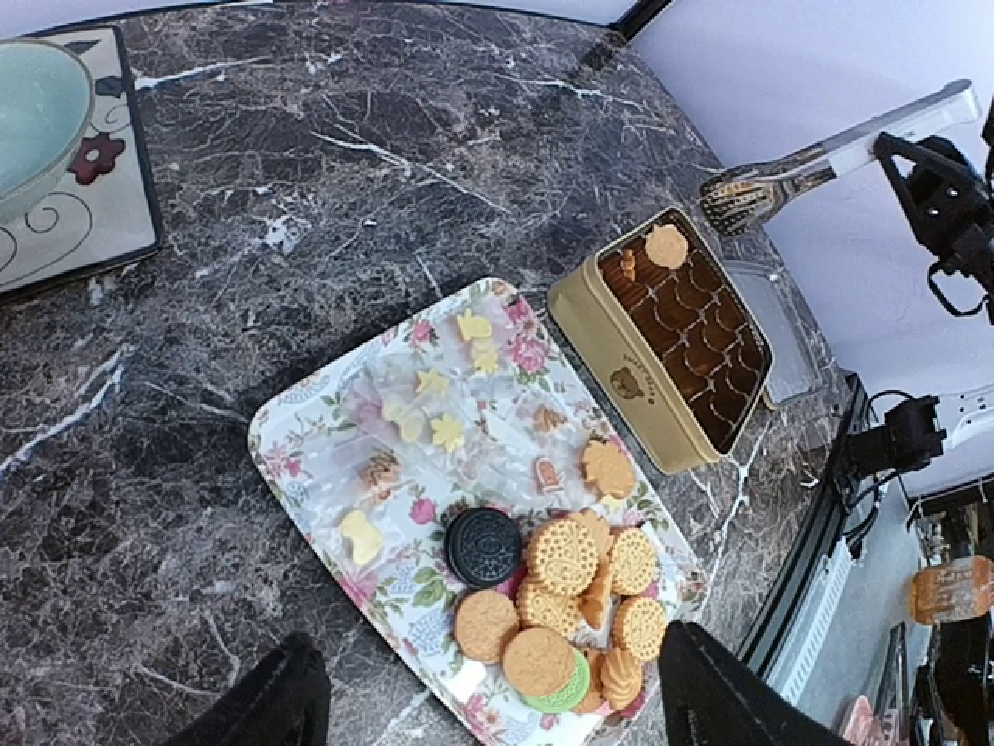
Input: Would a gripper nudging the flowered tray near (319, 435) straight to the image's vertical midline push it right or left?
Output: Right.
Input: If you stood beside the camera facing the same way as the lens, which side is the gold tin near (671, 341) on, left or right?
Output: Right.
